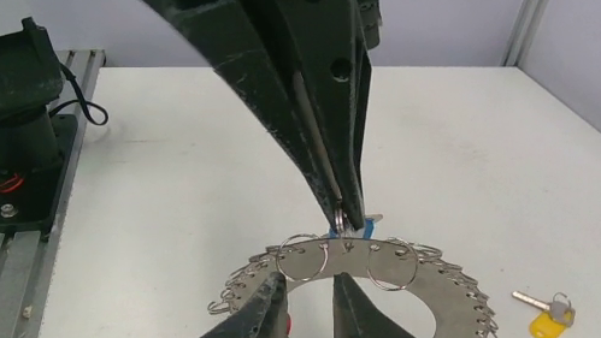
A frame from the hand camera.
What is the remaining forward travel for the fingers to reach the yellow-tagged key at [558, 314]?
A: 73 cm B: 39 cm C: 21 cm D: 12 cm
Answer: D
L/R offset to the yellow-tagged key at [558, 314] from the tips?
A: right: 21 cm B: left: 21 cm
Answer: A
